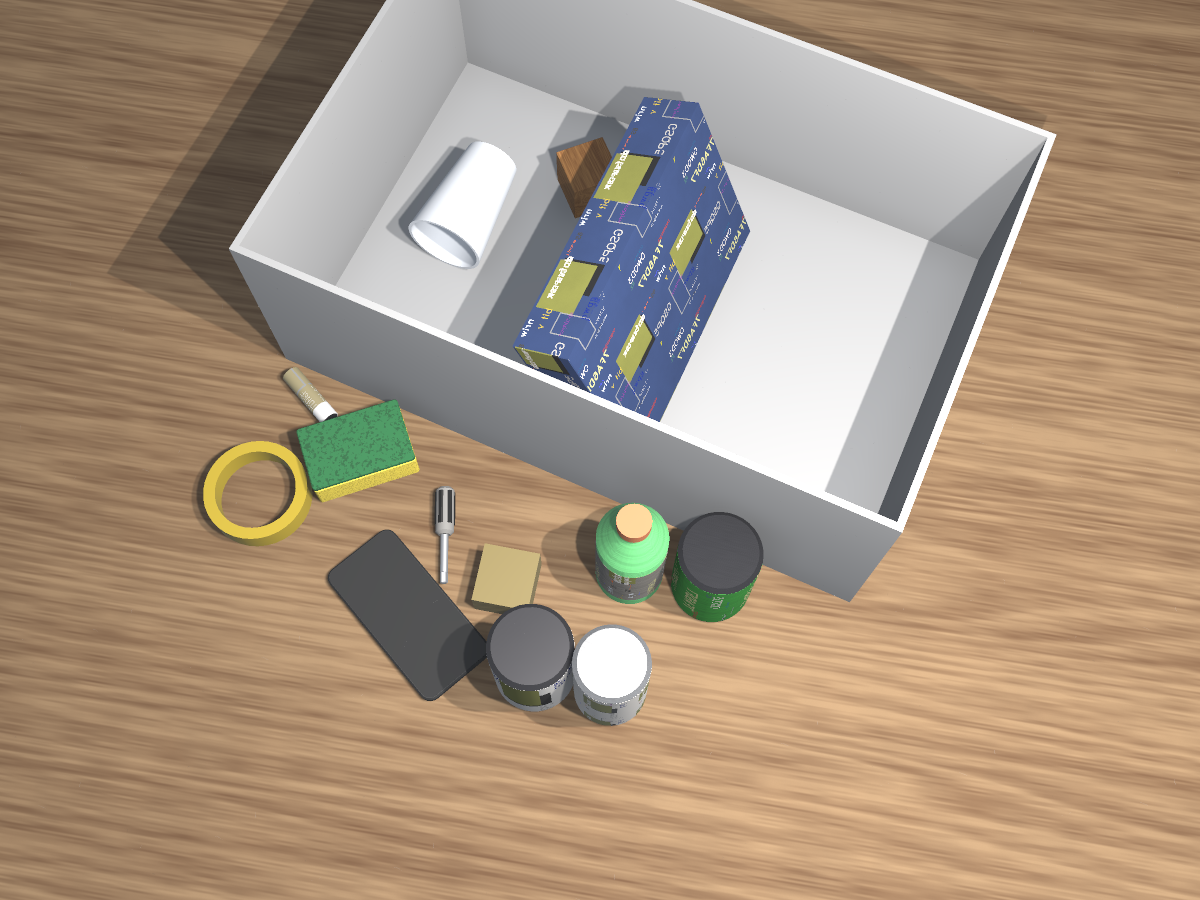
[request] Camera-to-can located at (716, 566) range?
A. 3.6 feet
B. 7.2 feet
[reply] A
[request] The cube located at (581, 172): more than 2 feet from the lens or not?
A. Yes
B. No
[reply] A
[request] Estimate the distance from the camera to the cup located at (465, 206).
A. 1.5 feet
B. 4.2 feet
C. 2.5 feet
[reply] B
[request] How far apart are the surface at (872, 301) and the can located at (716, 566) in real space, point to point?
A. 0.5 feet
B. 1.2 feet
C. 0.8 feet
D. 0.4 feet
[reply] B
